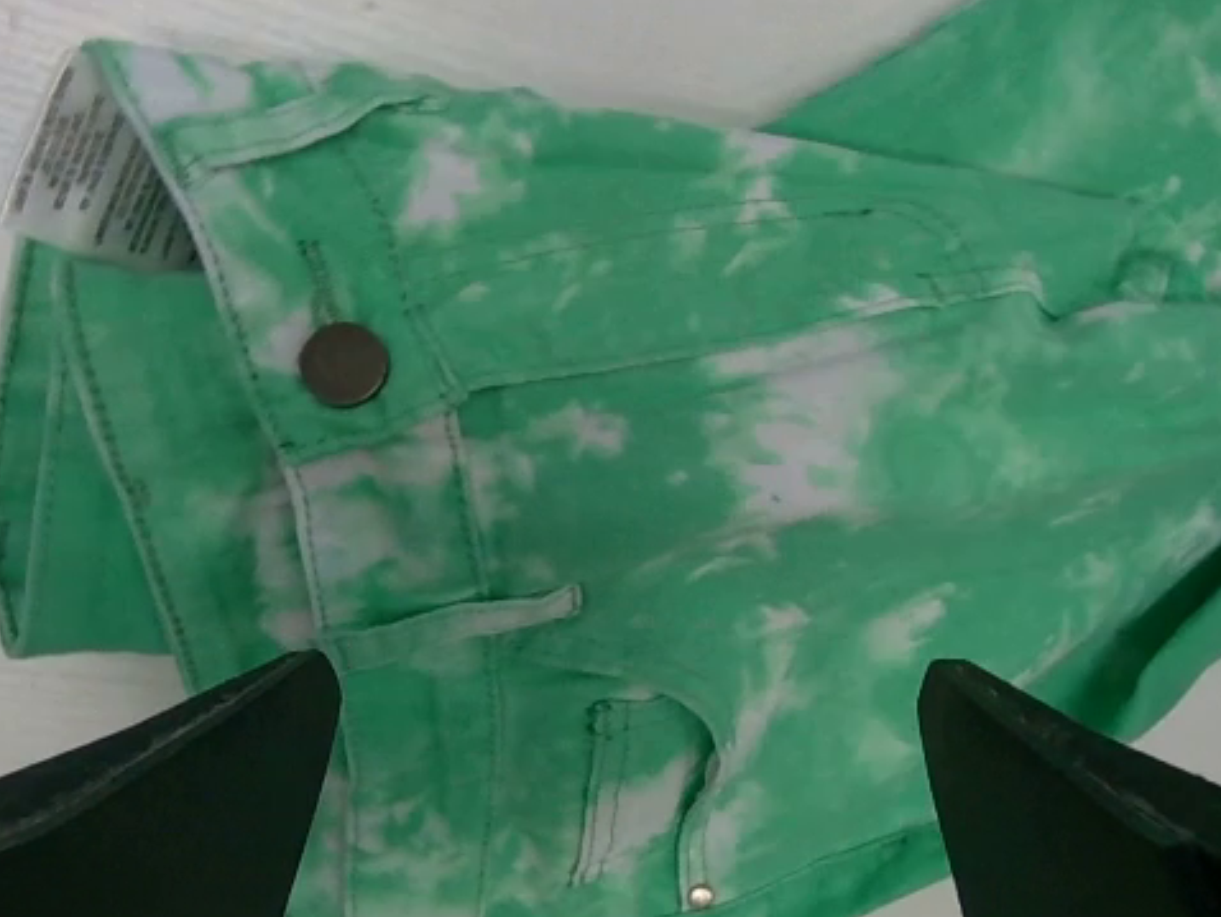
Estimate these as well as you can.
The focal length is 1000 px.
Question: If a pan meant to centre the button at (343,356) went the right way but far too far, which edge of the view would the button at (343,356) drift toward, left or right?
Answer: Right.

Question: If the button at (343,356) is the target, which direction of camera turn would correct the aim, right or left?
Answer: Left.

